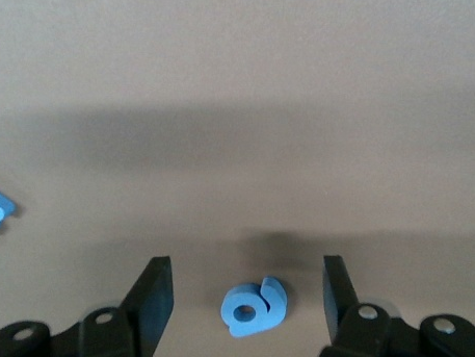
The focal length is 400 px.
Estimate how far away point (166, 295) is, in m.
0.148
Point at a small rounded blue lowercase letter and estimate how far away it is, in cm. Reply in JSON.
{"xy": [254, 307], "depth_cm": 19.7}
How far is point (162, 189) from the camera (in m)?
0.198
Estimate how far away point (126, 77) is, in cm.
18.7
